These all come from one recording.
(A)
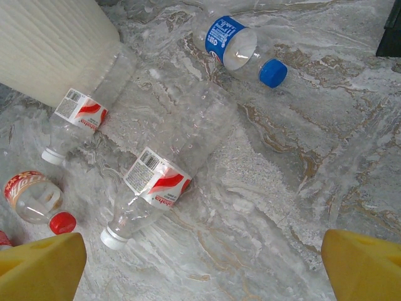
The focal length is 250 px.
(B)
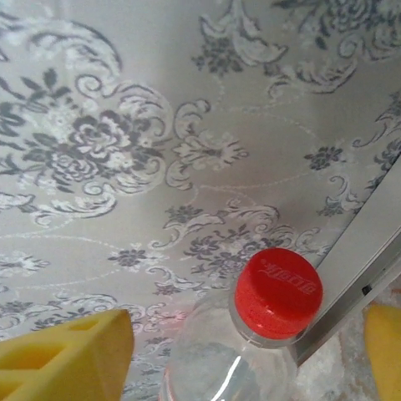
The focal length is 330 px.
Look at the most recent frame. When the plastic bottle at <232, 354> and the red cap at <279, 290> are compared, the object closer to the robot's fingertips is the red cap.
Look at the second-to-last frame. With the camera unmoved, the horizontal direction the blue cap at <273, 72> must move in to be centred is left.
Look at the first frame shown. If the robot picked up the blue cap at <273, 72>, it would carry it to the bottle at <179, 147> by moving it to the left in the frame.
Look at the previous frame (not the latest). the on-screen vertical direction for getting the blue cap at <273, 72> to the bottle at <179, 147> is down
